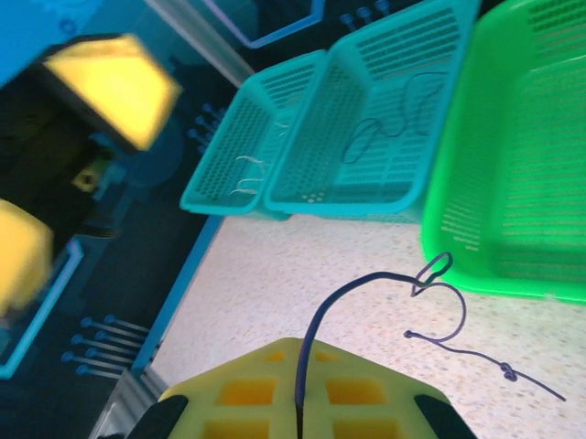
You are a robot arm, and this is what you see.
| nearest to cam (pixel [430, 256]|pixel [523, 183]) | Pixel [430, 256] |
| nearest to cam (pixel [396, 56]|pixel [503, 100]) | Pixel [503, 100] |
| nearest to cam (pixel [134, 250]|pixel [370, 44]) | Pixel [370, 44] |
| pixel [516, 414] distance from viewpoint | 32.2 centimetres |
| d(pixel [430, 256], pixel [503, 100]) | 26.8 centimetres |
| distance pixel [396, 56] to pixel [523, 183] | 31.8 centimetres |
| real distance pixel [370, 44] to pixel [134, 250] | 62.0 centimetres |
